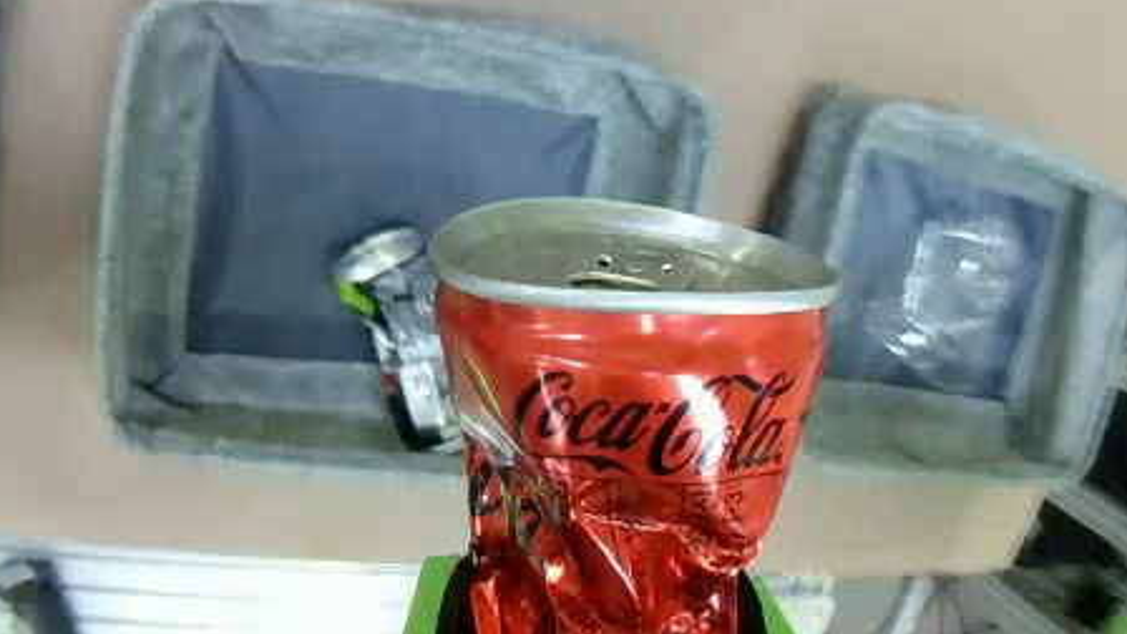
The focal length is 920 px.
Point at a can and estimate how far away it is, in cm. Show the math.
Location: (381, 275)
Endpoints: (371, 233), (433, 449)
Span in pixels = sqrt((433 - 371)^2 + (449 - 233)^2) = 225 px
True span: about 11.7 cm
Distance from the camera = focal length * true span / span in pixels = 920 * 11.7 / 225 = 47.8 cm
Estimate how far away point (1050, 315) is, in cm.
63.4
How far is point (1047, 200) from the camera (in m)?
0.605
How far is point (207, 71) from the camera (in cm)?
41.5
